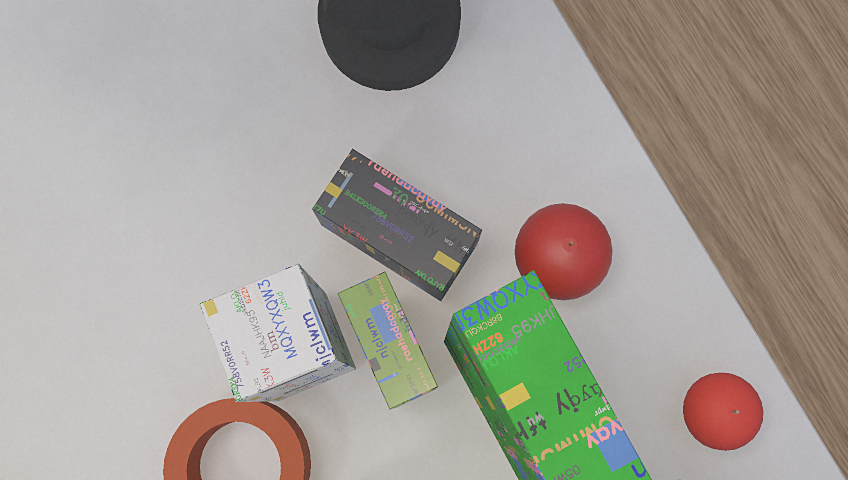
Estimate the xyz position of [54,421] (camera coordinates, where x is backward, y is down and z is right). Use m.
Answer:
(-0.841, 0.156, -0.318)

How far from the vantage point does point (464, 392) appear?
84.5cm

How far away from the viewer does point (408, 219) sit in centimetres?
79.0

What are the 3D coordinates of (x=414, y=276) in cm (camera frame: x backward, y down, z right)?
(-79.8, 3.0, -0.8)

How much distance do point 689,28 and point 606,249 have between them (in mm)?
975

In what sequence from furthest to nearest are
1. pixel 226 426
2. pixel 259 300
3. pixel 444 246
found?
pixel 226 426 → pixel 444 246 → pixel 259 300

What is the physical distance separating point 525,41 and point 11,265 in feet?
1.65

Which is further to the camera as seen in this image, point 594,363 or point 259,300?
point 594,363

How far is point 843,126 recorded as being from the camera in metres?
1.63

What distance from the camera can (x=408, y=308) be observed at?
2.810 feet

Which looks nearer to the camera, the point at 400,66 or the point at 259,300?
the point at 259,300

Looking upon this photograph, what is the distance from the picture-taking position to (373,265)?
0.86 metres

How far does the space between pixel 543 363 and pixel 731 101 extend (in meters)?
1.19

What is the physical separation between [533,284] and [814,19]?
129.9cm

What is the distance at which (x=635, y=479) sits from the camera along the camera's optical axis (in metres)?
0.56

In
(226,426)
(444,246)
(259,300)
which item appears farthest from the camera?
(226,426)

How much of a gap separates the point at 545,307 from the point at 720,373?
0.999 feet

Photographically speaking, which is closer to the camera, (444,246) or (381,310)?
(381,310)

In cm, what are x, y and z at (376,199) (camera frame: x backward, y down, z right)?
(-79.3, -3.3, -3.9)

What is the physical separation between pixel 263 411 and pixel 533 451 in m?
0.31

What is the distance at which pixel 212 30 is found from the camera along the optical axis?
89.8 centimetres

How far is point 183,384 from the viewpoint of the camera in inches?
33.30

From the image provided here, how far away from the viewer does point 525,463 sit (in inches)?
25.07
